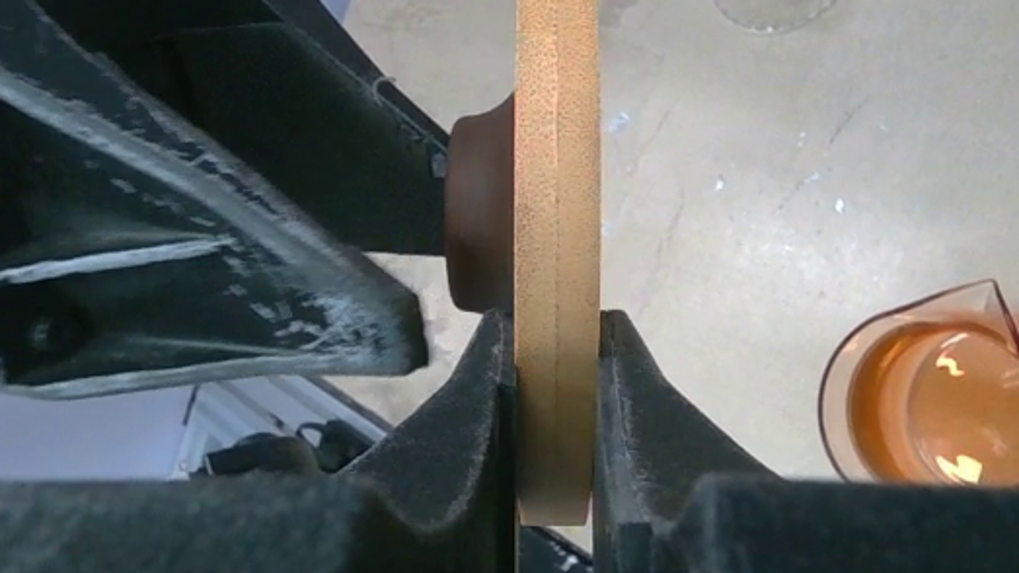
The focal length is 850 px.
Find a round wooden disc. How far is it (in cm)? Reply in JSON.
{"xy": [554, 168], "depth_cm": 11.2}
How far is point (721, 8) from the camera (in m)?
0.501
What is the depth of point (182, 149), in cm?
13.1
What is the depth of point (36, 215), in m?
0.149
